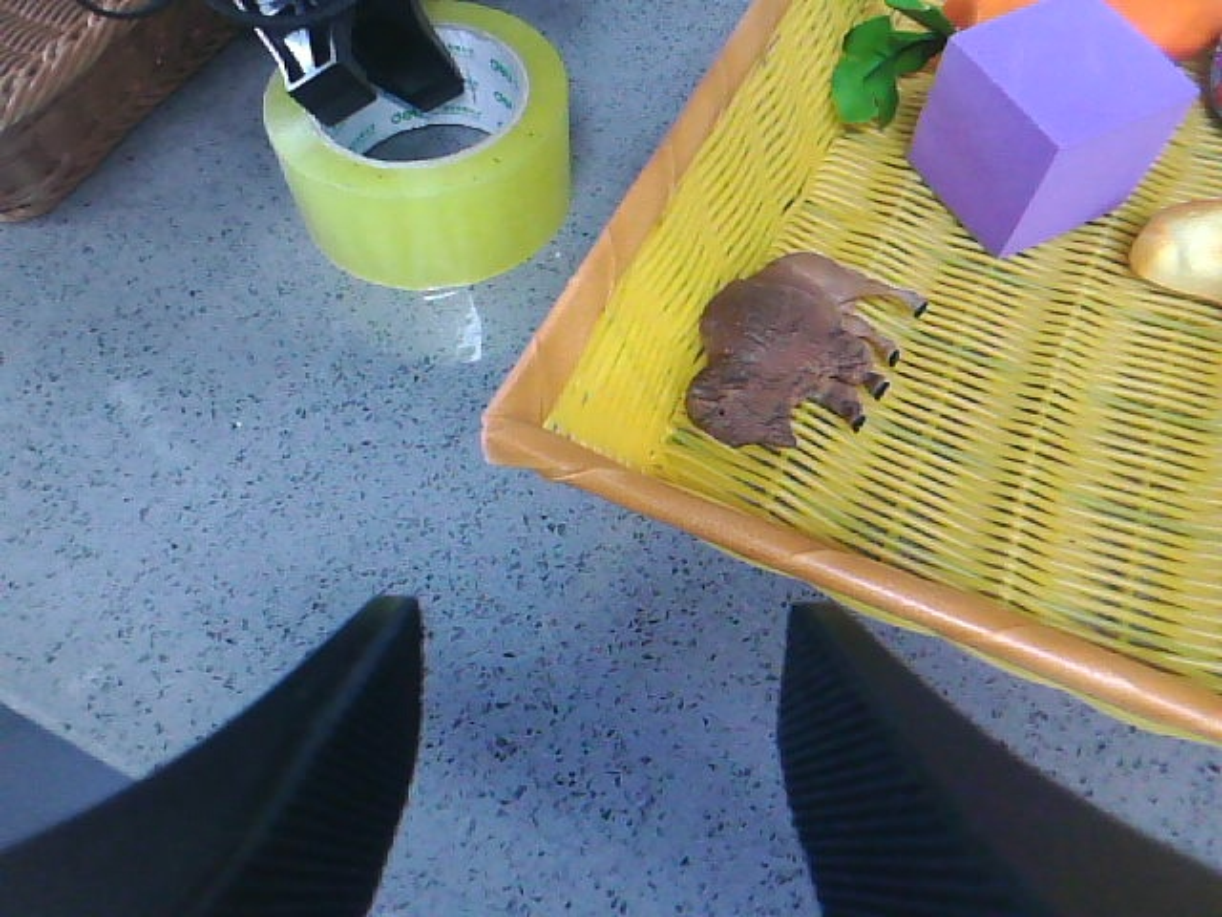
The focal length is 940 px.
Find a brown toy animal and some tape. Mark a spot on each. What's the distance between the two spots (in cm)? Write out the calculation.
Brown toy animal: at (783, 333), depth ~ 29.1 cm
Tape: at (447, 220), depth ~ 33.7 cm
Offset in the image plane ~ 12.0 cm
Depth offset = 33.7 - 29.1 = 4.6 cm
Distance = sqrt(offset in the image plane**2 + depth offset**2) = sqrt(12.0**2 + 4.6**2) = 12.9 cm
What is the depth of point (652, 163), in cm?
27.9
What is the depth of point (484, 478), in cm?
30.8
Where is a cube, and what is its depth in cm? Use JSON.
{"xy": [1054, 106], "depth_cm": 30.7}
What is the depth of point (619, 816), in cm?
25.0
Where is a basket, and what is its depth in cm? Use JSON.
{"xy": [83, 75], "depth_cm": 36.3}
